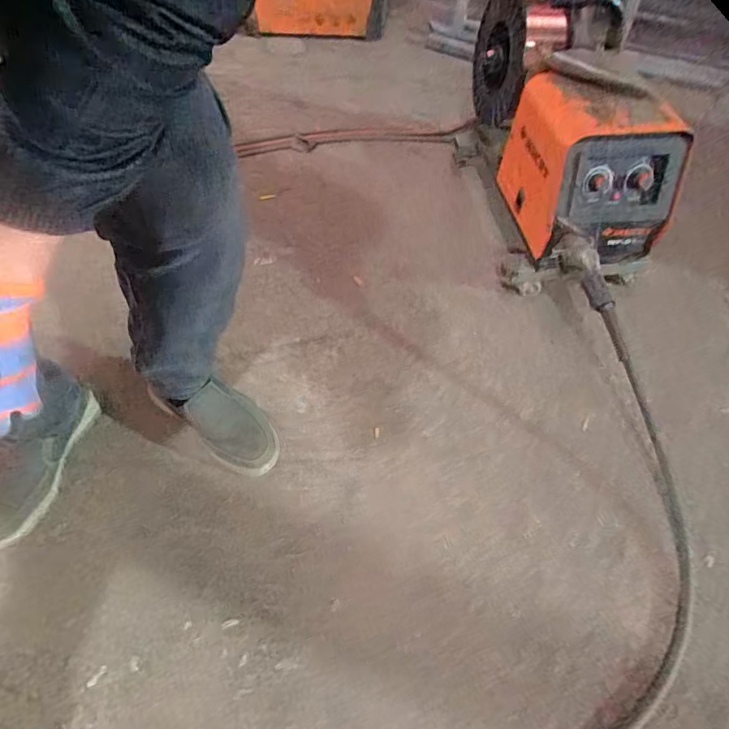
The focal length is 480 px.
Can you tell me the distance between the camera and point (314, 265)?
101.0cm

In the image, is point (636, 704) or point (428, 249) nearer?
point (636, 704)

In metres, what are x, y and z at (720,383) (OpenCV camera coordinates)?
(0.597, 0.032, 0.800)

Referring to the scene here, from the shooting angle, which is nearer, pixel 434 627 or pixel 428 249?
pixel 434 627

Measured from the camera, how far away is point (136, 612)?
2.097ft

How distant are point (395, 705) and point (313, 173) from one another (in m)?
1.080

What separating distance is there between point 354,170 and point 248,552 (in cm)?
93.4

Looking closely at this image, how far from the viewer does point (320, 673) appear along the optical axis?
0.597 meters

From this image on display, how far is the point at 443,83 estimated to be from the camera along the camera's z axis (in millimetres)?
1421

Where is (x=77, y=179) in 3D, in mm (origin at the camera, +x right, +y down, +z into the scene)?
(-193, -124, 321)

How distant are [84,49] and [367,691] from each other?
27.08 inches

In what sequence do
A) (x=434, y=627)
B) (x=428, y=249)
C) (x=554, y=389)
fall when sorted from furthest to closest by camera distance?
(x=428, y=249)
(x=554, y=389)
(x=434, y=627)

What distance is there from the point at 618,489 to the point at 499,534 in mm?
208

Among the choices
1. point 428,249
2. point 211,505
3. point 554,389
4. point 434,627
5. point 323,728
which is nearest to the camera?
point 323,728

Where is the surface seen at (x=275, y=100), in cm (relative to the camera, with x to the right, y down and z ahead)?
(-24.7, -73.3, 132.2)

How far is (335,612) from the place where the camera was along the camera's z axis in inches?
25.14

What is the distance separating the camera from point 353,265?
3.316 feet

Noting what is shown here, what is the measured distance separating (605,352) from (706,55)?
1.147 m

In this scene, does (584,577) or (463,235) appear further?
(463,235)

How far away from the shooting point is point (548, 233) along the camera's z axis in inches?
31.96

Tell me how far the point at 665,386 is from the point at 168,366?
0.842m

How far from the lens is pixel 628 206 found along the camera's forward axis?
0.795 metres

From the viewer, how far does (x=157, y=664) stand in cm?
60.7
